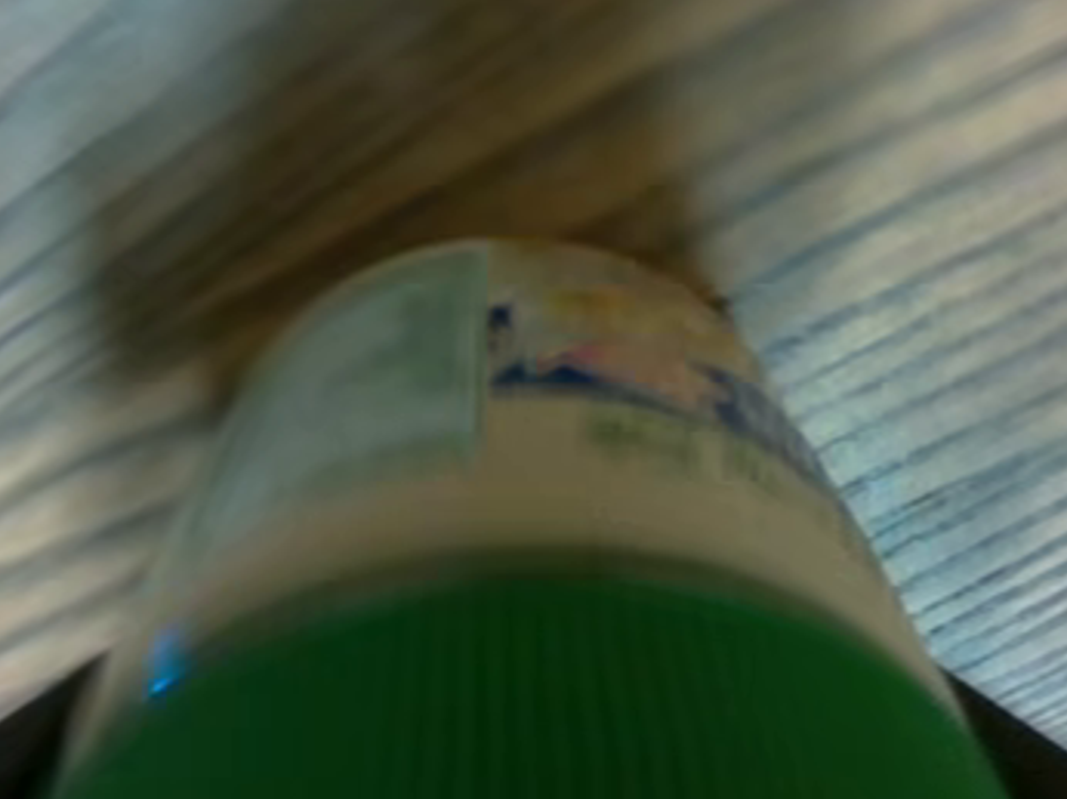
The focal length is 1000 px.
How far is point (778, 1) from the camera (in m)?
0.104
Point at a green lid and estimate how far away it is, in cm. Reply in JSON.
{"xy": [507, 735], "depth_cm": 5.4}
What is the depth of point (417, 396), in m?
0.082
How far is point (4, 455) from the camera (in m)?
0.120
